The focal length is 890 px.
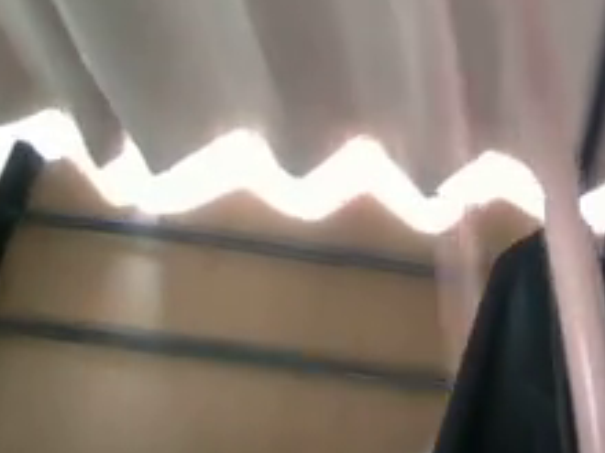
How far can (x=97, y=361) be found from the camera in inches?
45.31

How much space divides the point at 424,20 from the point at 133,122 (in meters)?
0.41

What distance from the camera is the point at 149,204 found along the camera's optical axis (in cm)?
124.3

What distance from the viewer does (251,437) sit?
3.537 feet

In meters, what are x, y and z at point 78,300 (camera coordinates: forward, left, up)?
(1.194, 0.266, -0.094)

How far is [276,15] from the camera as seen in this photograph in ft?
3.22

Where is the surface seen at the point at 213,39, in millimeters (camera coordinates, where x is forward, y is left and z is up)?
(1042, 89, 201)

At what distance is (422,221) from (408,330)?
15.7 centimetres

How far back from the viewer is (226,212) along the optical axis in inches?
47.97

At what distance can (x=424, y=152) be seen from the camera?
3.801ft

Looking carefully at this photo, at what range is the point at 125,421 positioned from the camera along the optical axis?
1110 mm

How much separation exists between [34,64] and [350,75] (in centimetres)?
34.8

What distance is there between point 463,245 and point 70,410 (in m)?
0.51

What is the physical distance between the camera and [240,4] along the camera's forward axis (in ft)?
3.23

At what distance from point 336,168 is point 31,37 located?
37.1cm

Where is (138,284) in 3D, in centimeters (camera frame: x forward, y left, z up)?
(119.1, 19.4, -7.4)

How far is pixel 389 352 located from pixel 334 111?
0.30m

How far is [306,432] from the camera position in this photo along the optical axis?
3.514 feet
